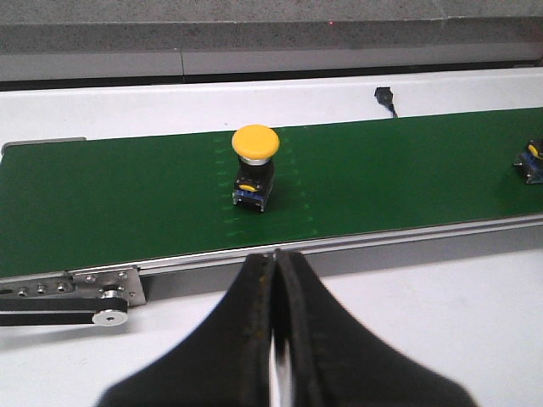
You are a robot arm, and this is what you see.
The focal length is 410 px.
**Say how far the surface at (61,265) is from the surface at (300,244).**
Approx. 19.4 cm.

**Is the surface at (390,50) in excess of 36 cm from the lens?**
Yes.

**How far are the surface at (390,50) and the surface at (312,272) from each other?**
Approx. 59.3 cm.

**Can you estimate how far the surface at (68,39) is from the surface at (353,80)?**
Approx. 39.7 cm.

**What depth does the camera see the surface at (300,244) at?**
Approx. 36.2 cm.

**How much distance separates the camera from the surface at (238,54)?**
Approx. 58.9 cm.

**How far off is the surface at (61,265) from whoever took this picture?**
Approx. 33.2 cm.

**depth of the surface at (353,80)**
Approx. 64.0 cm.

